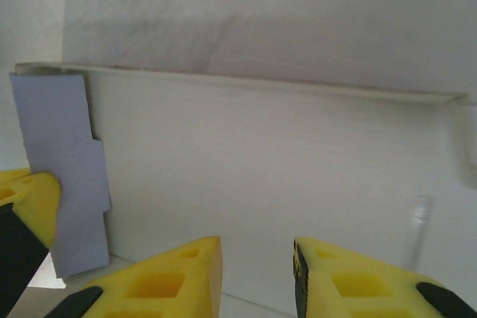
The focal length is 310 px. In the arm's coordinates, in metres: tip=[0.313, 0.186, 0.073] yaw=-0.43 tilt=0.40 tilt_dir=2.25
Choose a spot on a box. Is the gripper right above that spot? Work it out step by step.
Box: pixel (264, 157)
Spot straight below the gripper: (302, 175)
Error right in the picture ≈ -0.018 m
Error up in the picture ≈ 0.006 m
Picture right, in the arm's axes = (cos(yaw), sin(yaw)) = (cos(-0.43), sin(-0.43)) = (0.909, -0.417)
Picture up, in the arm's axes = (-sin(yaw), cos(yaw)) = (0.417, 0.909)
Move = error right × picture right + error up × picture up = -0.018 × (0.909, -0.417) + 0.006 × (0.417, 0.909) = (-0.014, 0.013) m
New position = tip + move = (0.313, 0.186) + (-0.014, 0.013) = (0.299, 0.199) m
Distance to move = √((-0.014)² + 0.013²) = 0.019 m
Lined up (within 0.02 m)? 0.019 < 0.02, so yes
